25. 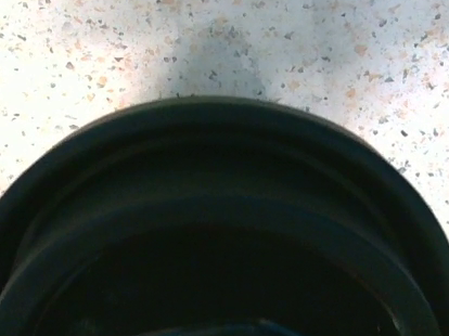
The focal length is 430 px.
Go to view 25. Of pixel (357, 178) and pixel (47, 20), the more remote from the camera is pixel (47, 20).
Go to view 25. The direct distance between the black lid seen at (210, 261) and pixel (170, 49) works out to 12.3 centimetres.
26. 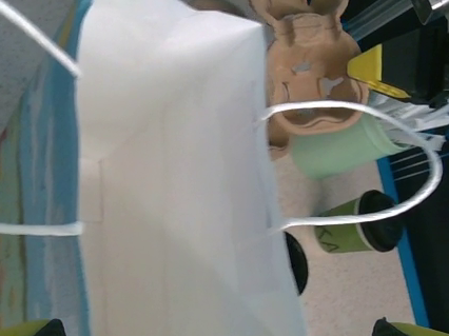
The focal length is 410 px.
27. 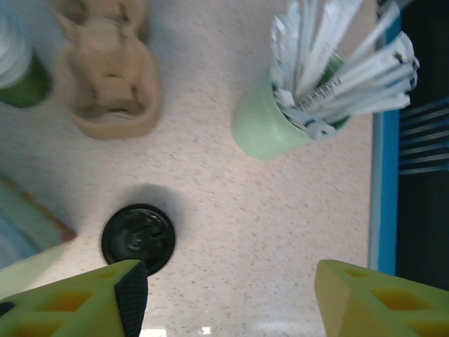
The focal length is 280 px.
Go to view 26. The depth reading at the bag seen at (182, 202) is 30.9 centimetres.
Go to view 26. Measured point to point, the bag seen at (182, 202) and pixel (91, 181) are 17.8 centimetres apart.
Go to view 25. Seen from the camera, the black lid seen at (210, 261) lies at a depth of 6.0 centimetres.
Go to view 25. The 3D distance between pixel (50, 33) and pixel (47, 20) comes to 0.5 centimetres.
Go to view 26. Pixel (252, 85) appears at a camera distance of 25.9 centimetres.
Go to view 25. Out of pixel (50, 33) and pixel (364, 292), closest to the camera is pixel (364, 292).
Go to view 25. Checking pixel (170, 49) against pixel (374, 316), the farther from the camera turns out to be pixel (170, 49).
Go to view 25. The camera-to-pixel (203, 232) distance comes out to 5.8 centimetres.
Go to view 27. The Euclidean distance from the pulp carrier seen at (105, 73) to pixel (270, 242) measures 32.7 centimetres.
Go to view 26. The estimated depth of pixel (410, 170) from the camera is 86.1 centimetres.
